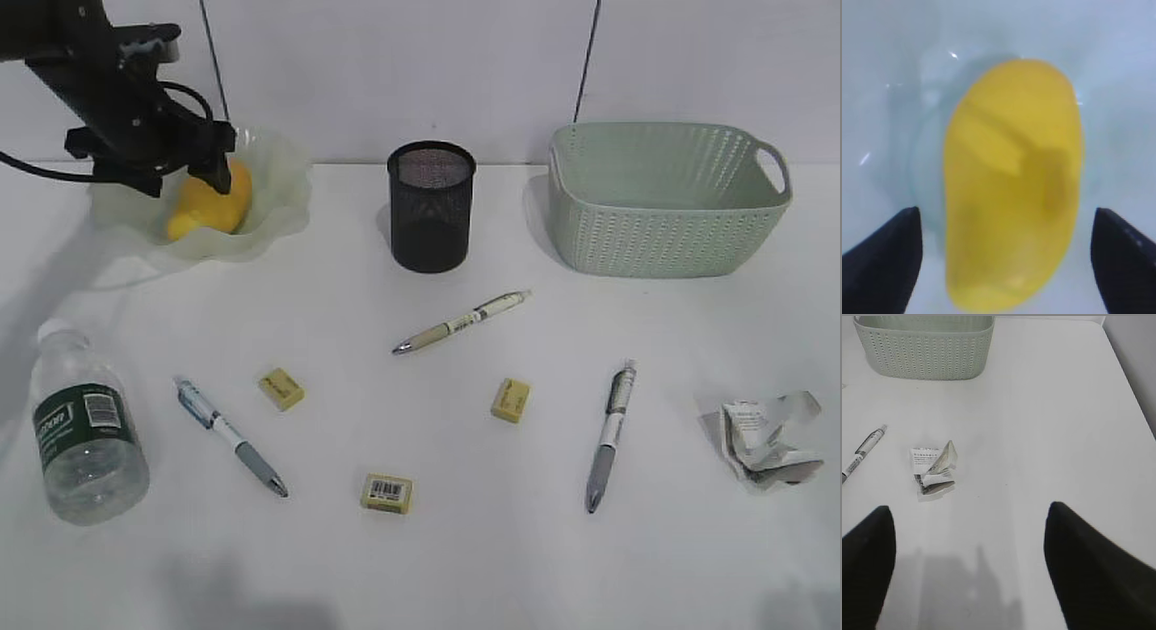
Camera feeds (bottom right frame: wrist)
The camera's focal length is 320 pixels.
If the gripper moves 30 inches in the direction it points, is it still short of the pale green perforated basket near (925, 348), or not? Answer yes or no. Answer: No
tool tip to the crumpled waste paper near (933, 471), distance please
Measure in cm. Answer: It's 27.5 centimeters.
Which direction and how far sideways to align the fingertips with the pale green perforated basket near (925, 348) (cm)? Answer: Something like 6.1 centimeters left.
